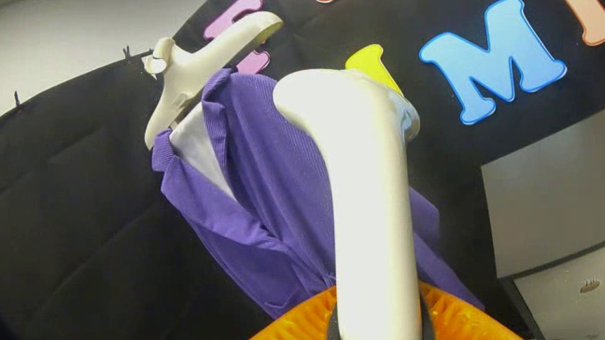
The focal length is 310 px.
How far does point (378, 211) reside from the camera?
11.7 centimetres

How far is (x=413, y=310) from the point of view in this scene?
0.319 feet

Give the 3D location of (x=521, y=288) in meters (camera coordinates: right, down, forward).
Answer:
(0.266, 0.184, 0.291)

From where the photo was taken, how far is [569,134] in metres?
0.39

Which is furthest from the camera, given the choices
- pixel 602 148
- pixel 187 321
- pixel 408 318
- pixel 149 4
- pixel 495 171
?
pixel 149 4

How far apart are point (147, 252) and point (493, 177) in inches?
39.80

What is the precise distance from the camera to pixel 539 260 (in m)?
0.27

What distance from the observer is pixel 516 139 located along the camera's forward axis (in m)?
0.72

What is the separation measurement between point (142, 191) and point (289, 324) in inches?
41.71

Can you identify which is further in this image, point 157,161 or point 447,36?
point 447,36

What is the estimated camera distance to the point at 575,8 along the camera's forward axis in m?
0.47

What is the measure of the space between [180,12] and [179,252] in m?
2.32

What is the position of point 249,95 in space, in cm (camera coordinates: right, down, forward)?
(-7.5, -11.2, 39.9)

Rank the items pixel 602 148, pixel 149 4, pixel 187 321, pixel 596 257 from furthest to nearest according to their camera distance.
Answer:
pixel 149 4 → pixel 187 321 → pixel 602 148 → pixel 596 257

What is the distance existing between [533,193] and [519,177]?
0.07 meters

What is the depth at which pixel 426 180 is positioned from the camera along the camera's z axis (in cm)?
90.5

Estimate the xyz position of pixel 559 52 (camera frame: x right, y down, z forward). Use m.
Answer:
(0.681, -0.373, 0.556)

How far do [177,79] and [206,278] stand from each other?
79.7 centimetres

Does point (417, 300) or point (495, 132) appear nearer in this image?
point (417, 300)

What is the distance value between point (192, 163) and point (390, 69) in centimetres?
63.6

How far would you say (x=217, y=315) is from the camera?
3.049ft

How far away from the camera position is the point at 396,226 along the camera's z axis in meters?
0.12

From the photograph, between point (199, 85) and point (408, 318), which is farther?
point (199, 85)
